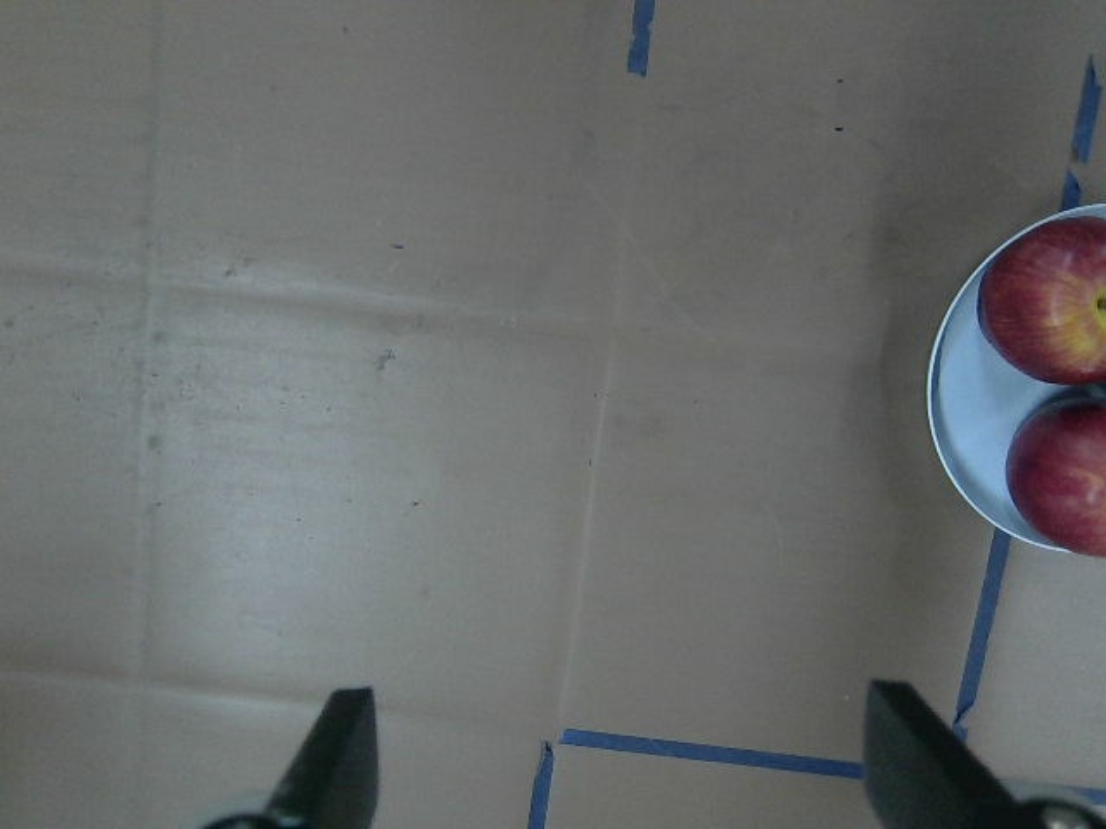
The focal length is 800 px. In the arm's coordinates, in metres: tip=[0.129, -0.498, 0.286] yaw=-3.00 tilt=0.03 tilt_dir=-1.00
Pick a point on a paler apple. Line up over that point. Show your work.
Paler apple: at (1042, 289)
Going straight down, the gripper lands at: (586, 475)
Error right in the image ≈ 0.204 m
Error up in the image ≈ 0.092 m
Image right, in the arm's axes = (cos(yaw), sin(yaw)) = (cos(-3.00), sin(-3.00)) = (-0.990, -0.141)
Image up, in the arm's axes = (-sin(yaw), cos(yaw)) = (0.141, -0.990)
Move = error right * image right + error up * image up = 0.204 * (-0.990, -0.141) + 0.092 * (0.141, -0.990) = (-0.189, -0.120) m
Goal = tip + move = (0.129, -0.498) + (-0.189, -0.120) = (-0.060, -0.618) m
Distance to move = sqrt((-0.189)^2 + (-0.120)^2) = 0.224 m
Already lined up (within 0.02 m)? 0.224 >= 0.02, so no
